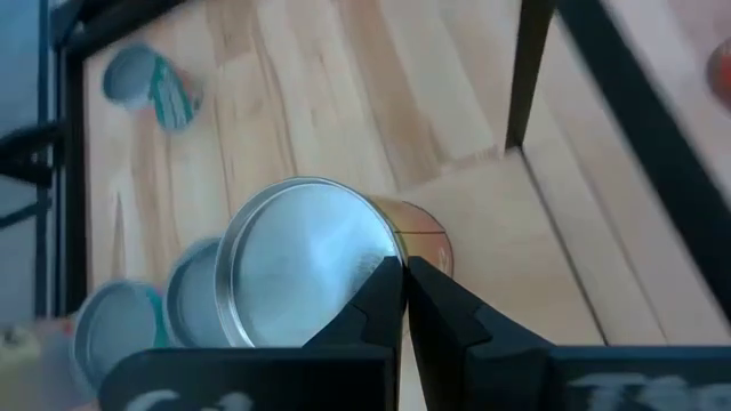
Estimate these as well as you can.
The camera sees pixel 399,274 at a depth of 9 centimetres.
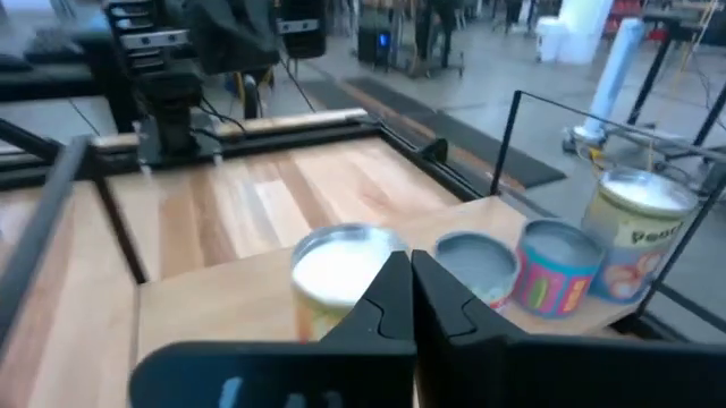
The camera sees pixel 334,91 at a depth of 359 centimetres.
